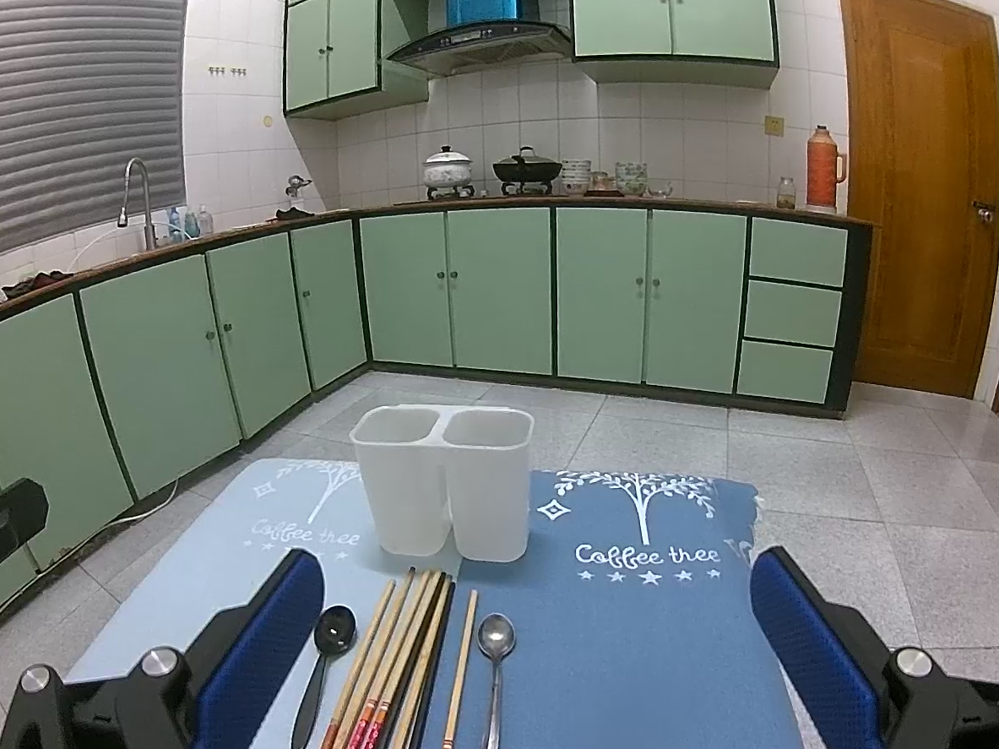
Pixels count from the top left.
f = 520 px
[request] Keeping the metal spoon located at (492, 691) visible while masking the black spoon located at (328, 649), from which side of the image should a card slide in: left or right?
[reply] left
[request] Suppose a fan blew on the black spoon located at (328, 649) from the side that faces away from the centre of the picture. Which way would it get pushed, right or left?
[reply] right
